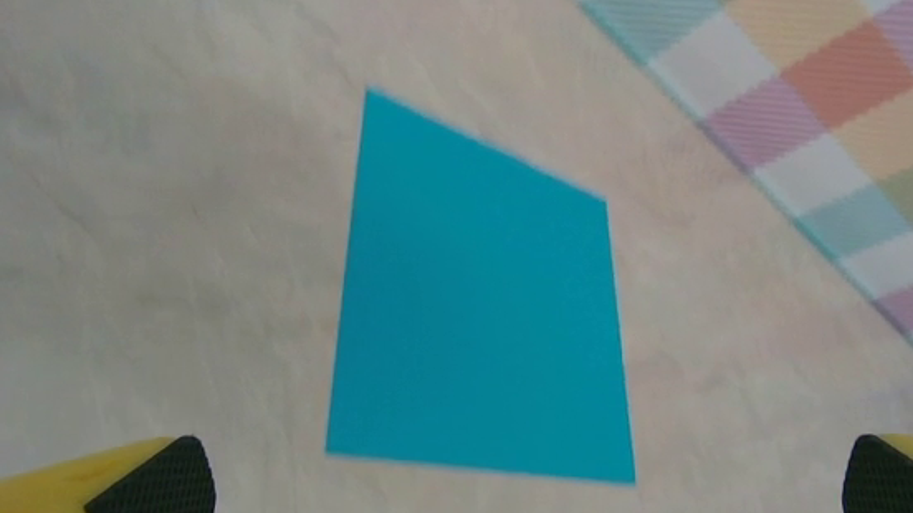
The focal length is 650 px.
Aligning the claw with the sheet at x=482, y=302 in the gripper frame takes 2.1 cm to the left and 12.2 cm down.
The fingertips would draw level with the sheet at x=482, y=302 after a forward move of 23.4 cm.
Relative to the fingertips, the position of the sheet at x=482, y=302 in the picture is higher.
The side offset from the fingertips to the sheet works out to 2.1 cm to the left.
